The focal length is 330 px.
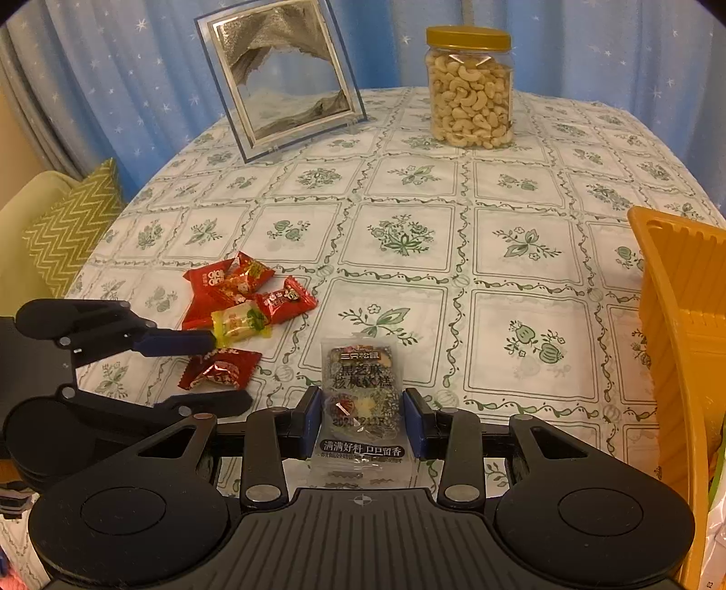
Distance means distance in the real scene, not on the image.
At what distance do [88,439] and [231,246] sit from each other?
0.228m

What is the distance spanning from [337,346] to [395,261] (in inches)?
4.33

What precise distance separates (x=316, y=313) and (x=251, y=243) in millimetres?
113

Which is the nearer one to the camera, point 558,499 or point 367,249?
point 558,499

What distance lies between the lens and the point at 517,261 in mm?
228

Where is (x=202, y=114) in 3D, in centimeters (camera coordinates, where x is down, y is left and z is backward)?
(-51.8, 41.3, -70.3)

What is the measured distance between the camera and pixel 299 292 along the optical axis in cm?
23.4

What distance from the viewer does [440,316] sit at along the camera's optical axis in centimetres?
21.2

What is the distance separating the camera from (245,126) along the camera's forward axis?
0.357 metres

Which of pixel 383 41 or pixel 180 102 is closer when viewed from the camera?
pixel 383 41

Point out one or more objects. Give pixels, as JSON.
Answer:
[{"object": "green zigzag cushion", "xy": [73, 226]}]

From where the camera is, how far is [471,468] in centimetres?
6.6

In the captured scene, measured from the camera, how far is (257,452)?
0.236ft

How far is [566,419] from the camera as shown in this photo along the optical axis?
156 millimetres

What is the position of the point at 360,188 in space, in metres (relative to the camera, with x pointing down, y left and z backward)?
(-0.120, 0.001, -0.312)

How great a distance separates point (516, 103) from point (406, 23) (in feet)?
0.792

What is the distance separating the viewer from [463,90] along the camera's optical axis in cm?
28.8

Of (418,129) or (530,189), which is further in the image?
(418,129)
